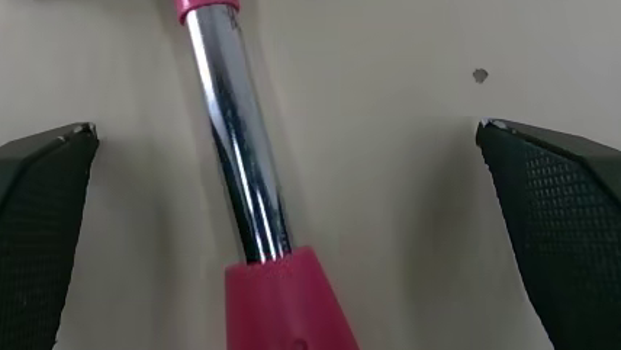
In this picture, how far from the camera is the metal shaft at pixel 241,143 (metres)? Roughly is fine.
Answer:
I'd estimate 0.10 metres.
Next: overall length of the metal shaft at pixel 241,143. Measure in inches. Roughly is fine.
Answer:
Somewhere around 2 inches.
